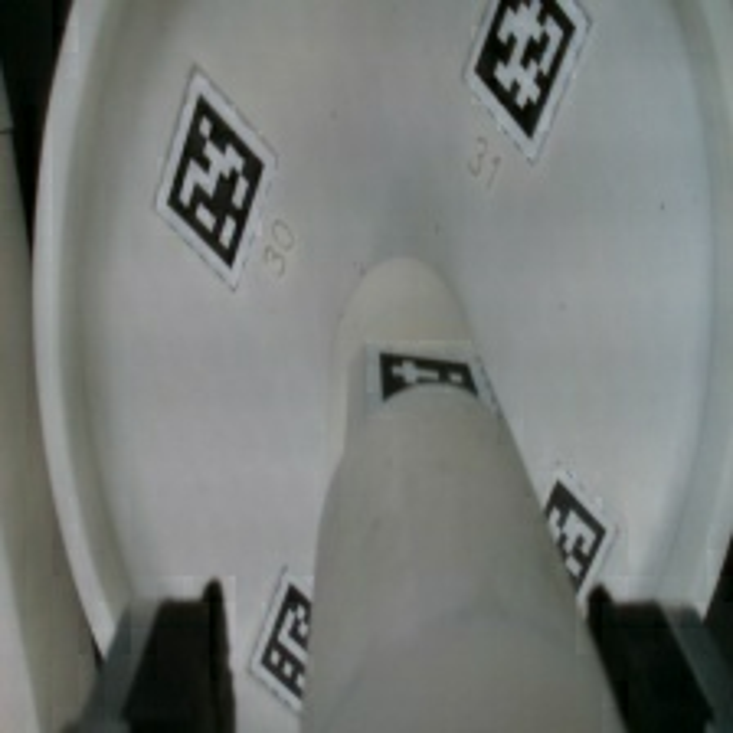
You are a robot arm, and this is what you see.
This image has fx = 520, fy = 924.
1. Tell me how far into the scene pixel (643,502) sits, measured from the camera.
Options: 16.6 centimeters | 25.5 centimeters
16.6 centimeters
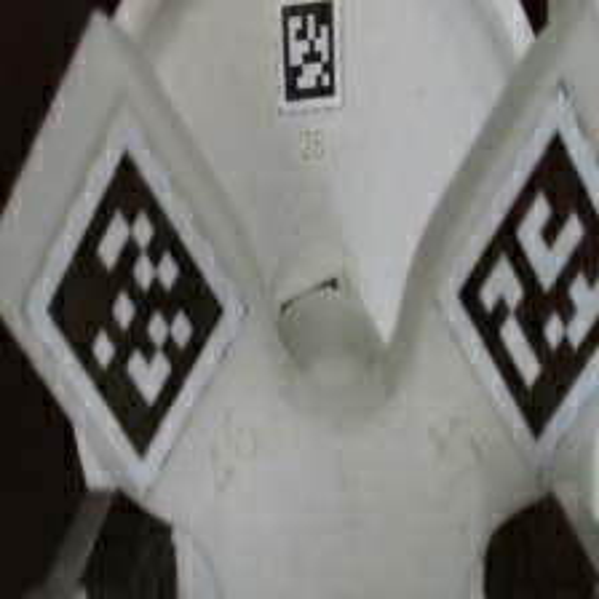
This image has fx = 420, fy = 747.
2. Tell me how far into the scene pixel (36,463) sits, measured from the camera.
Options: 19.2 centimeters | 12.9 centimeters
19.2 centimeters
